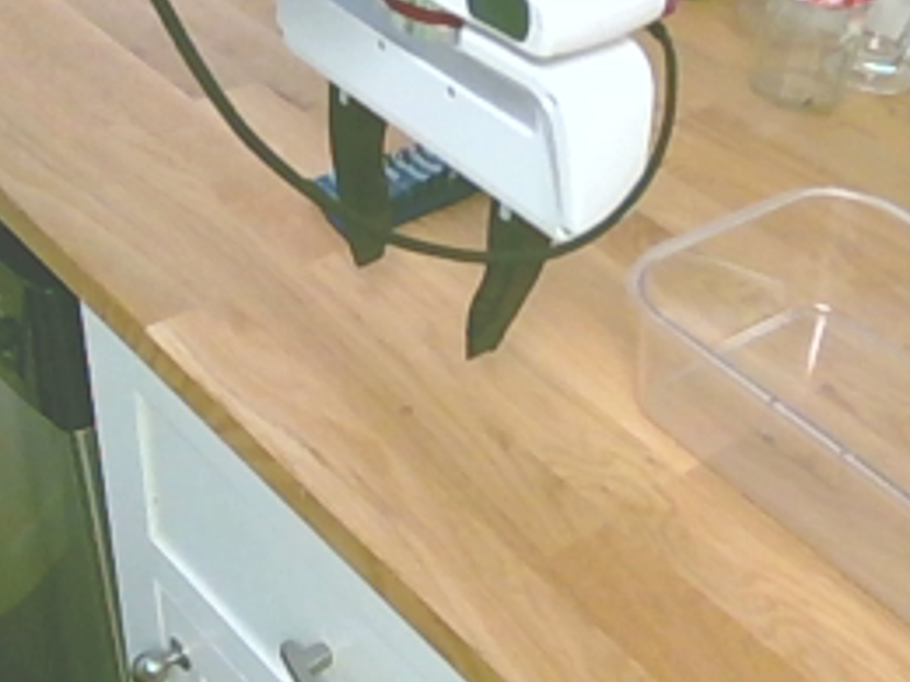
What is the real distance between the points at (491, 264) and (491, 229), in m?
0.02
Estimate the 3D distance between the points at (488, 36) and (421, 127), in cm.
7.8
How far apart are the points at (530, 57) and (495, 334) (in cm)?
15.7
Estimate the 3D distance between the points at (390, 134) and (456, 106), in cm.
8.7
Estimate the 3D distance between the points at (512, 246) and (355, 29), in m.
0.12
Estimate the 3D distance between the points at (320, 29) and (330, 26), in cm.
0.9
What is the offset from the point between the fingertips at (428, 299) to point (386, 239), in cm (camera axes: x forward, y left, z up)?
1.9, 2.2, 3.0
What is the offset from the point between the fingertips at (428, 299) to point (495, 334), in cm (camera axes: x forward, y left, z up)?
-3.5, -3.3, -1.7
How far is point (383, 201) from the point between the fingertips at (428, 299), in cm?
5.2
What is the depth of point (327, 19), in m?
0.60
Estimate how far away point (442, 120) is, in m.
0.56
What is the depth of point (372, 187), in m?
0.64
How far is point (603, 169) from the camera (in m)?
0.52
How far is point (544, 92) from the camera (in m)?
0.51
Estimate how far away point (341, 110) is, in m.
0.63
